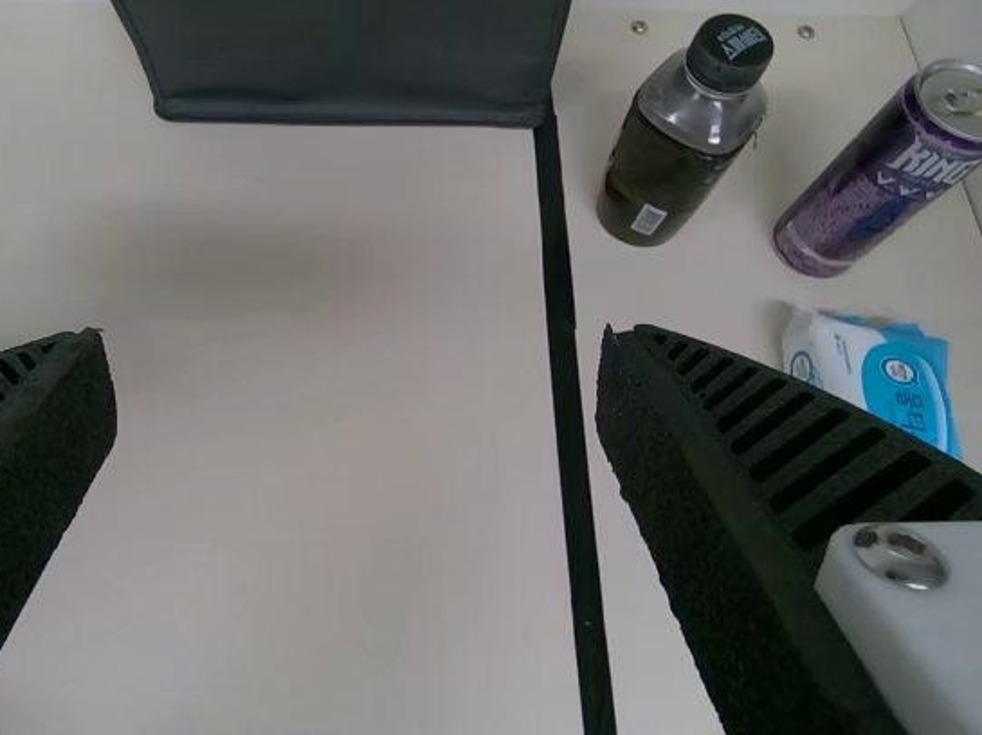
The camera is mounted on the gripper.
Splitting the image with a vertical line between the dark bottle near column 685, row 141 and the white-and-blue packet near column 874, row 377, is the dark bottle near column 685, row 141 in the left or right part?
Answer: left
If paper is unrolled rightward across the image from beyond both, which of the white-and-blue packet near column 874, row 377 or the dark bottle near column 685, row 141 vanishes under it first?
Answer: the dark bottle
